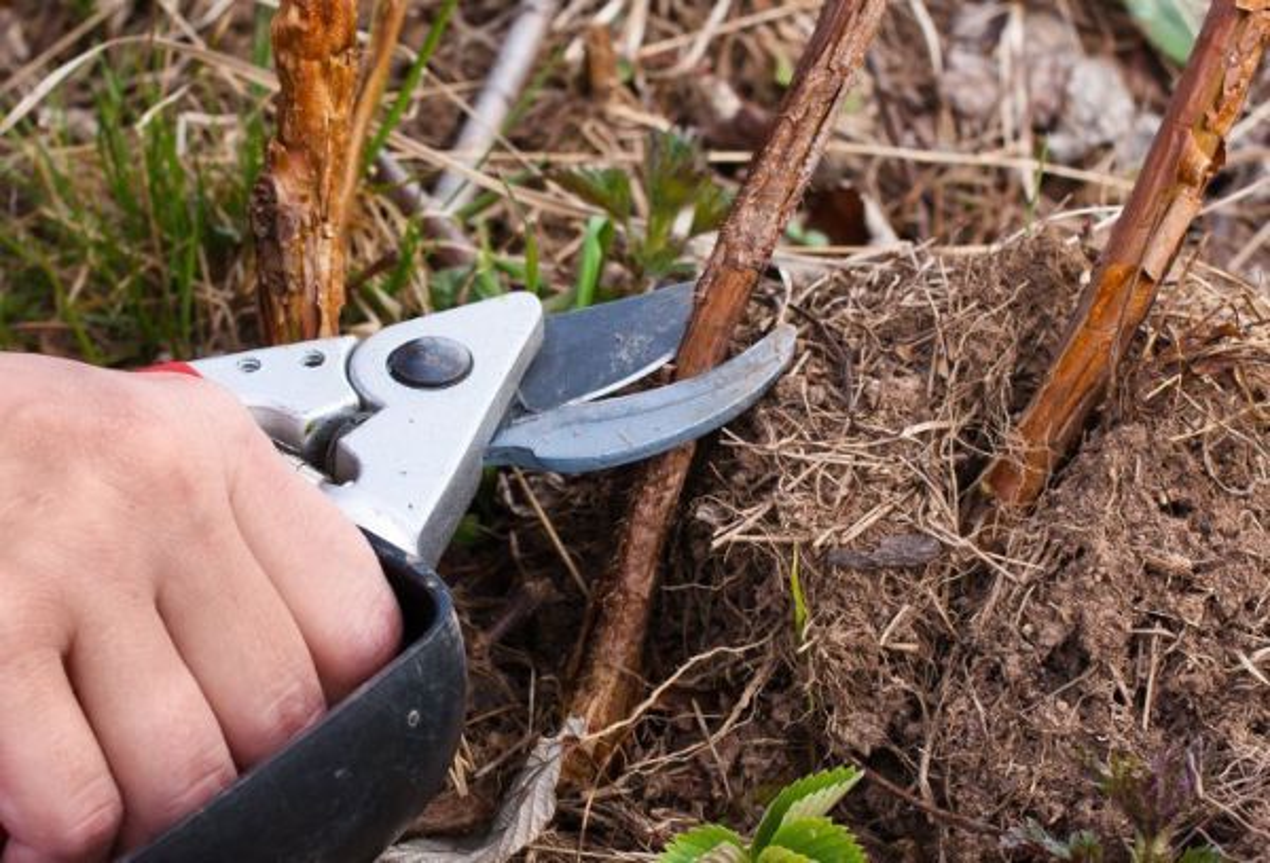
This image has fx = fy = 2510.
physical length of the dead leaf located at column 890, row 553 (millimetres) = 22
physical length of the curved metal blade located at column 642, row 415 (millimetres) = 62
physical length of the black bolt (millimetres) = 16
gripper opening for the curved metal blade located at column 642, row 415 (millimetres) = 12
